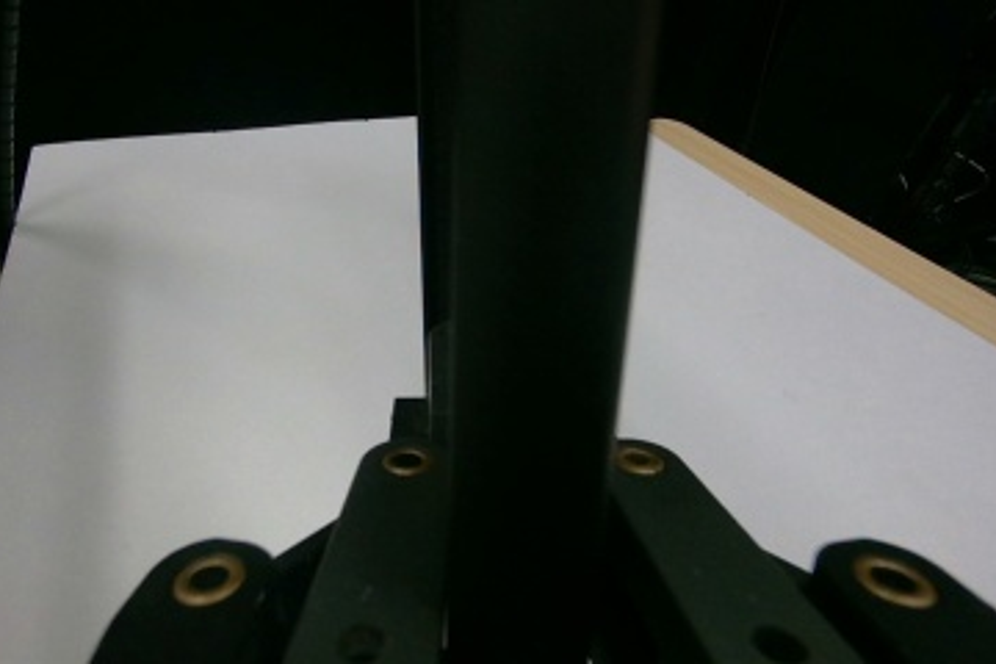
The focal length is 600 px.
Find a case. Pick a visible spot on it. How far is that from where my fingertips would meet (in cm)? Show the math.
Where the fingertips would meet: at (486, 366), depth ≈ 11.2 cm
Case: at (529, 206), depth ≈ 4.7 cm
Forward = object depth - fingertip depth = 4.7 - 11.2 = -6.5 cm
Right of the fingertips ≈ -0.2 cm
Down from the fingertips ≈ -1.6 cm
Distance = sqrt(forward^2 + right^2 + down^2) = sqrt((-6.5)^2 + (-0.2)^2 + (-1.6)^2) = 6.7 cm
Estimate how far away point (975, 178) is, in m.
1.539
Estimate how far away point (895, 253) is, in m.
0.441
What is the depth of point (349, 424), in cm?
25.5
